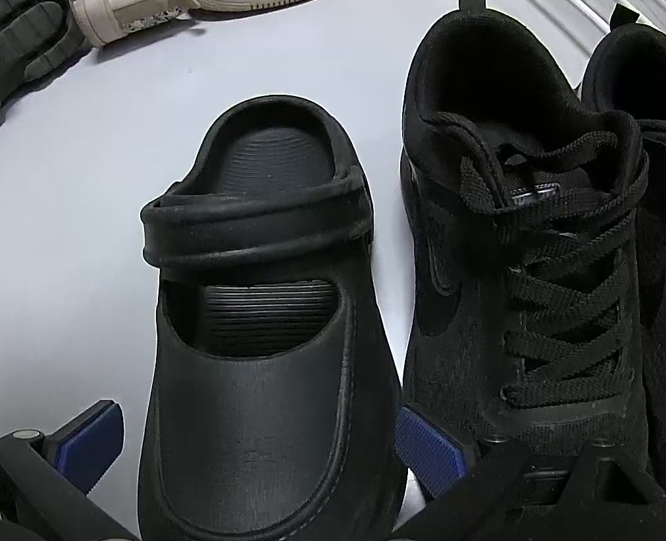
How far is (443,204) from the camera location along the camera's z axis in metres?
0.202

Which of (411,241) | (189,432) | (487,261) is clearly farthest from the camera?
(411,241)

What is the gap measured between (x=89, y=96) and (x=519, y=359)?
15.97 inches

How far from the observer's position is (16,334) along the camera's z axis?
272 millimetres

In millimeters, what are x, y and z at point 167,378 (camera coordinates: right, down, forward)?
(-61, 40, 171)

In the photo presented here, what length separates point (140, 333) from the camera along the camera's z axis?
26.8 centimetres

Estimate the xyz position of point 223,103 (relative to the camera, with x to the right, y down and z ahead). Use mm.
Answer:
(-82, -130, 357)

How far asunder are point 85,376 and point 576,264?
26.0 centimetres

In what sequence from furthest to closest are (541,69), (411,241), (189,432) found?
(411,241), (541,69), (189,432)

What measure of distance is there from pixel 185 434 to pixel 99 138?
290 mm

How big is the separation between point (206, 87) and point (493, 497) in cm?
37.6

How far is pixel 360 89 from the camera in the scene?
0.353 meters

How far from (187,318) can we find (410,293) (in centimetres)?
13.2

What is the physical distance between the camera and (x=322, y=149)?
10.24 inches

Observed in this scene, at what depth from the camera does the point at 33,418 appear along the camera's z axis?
24.4 cm

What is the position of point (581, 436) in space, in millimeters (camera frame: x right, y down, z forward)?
(96, 60, 161)

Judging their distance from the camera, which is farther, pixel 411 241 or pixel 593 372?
pixel 411 241

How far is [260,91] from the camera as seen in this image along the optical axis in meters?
0.360

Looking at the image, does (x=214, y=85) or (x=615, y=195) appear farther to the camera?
(x=214, y=85)

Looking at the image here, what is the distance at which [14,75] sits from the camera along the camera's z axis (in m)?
0.382

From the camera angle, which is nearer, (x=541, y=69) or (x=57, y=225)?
(x=541, y=69)

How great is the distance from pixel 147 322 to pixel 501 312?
0.197 meters

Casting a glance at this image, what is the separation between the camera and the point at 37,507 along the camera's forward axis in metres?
0.055
